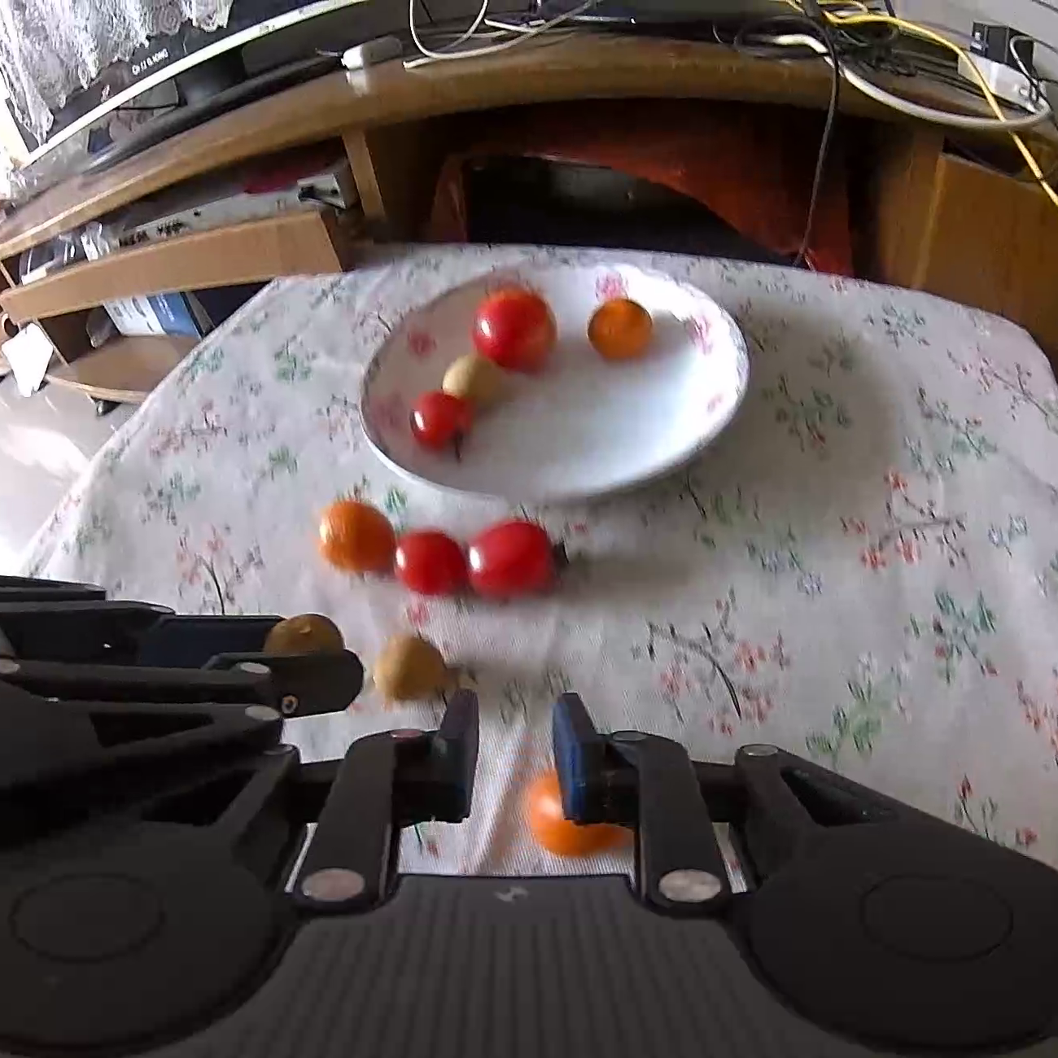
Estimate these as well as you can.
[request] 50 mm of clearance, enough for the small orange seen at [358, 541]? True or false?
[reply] true
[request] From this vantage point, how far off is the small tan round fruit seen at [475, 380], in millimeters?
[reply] 278 mm
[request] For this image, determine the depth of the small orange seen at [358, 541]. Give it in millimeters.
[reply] 242 mm
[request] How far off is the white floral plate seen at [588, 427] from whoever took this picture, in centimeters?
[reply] 27.7 cm
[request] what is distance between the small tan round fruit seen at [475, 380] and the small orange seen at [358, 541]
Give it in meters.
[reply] 0.097 m
